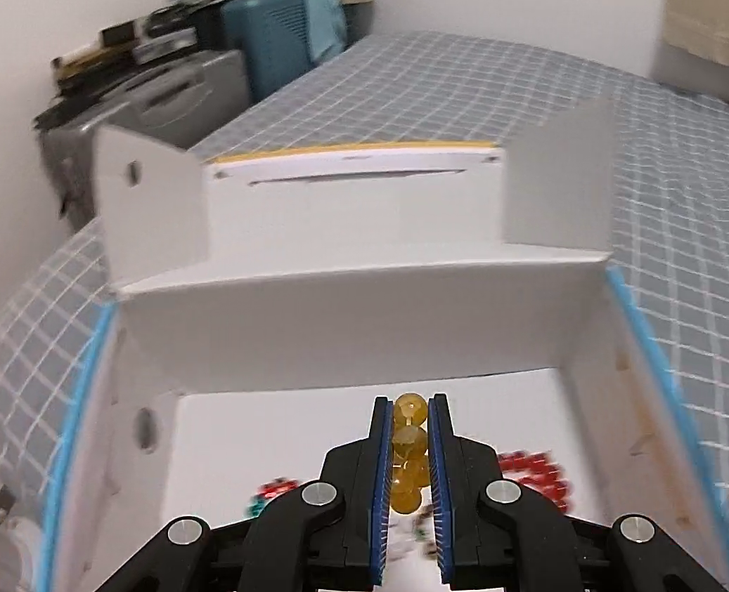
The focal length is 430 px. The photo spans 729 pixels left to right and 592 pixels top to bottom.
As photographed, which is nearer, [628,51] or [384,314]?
[384,314]

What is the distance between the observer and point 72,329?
15.54 inches

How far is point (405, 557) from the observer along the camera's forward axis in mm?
240

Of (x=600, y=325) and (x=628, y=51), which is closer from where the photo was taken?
(x=600, y=325)

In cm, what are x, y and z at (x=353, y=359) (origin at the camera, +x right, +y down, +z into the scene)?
(-0.8, 4.6, 31.3)

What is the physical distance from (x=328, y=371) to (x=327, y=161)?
249 mm

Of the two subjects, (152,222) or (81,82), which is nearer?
(152,222)

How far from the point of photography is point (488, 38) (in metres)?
1.040

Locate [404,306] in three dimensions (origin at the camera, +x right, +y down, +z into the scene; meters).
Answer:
(0.026, 0.007, 0.277)

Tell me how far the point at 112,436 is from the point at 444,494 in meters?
0.235

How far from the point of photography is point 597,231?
0.270m

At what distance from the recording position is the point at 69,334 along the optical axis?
38.9 centimetres

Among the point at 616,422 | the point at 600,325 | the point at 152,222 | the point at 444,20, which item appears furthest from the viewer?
the point at 444,20

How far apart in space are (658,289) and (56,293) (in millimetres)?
709

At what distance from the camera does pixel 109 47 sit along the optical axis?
2.257 feet

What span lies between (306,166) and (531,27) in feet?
3.049

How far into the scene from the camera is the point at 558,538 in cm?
5.7

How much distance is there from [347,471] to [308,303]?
19.0 centimetres

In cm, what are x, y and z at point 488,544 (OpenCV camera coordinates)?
(2.0, 4.3, 6.3)

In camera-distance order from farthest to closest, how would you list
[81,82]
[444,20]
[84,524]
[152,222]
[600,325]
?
[444,20] > [81,82] > [152,222] > [600,325] > [84,524]

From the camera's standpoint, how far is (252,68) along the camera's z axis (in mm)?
895

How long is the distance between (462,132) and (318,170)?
14.50 inches

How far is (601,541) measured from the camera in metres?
0.061
